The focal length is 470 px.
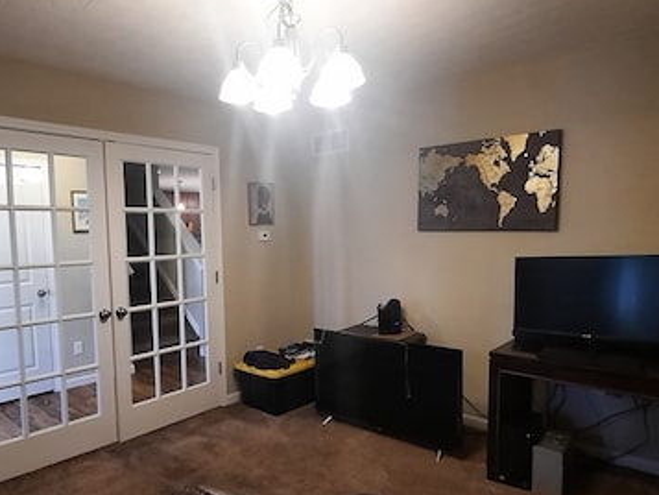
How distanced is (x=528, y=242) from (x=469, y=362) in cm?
90

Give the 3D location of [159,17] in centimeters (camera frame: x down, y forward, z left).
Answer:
(-104, 207, 78)

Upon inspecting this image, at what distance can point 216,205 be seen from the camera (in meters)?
3.44

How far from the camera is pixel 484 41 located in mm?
2711

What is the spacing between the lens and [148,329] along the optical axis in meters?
3.04

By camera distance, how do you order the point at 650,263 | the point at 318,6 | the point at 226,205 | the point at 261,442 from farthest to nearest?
the point at 226,205, the point at 261,442, the point at 650,263, the point at 318,6

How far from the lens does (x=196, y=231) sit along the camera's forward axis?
335 cm

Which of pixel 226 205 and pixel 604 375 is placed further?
pixel 226 205

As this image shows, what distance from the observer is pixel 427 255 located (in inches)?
137

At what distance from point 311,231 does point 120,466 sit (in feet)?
7.64

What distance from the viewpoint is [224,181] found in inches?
138

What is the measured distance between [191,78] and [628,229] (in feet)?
8.74

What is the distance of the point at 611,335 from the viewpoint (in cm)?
254

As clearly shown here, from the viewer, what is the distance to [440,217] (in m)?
3.41

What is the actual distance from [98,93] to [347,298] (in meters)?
2.39

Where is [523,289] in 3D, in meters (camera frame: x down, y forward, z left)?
(0.24, 2.78, -1.03)

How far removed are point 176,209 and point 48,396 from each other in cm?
149

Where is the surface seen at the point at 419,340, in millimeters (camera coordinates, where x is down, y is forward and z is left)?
(655, 3376, -588)

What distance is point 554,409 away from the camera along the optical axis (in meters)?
3.04

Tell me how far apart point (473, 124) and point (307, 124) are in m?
1.35

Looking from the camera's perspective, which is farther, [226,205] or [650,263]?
[226,205]

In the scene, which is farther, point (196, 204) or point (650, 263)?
point (196, 204)

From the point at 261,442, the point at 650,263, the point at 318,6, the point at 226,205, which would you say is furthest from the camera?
the point at 226,205
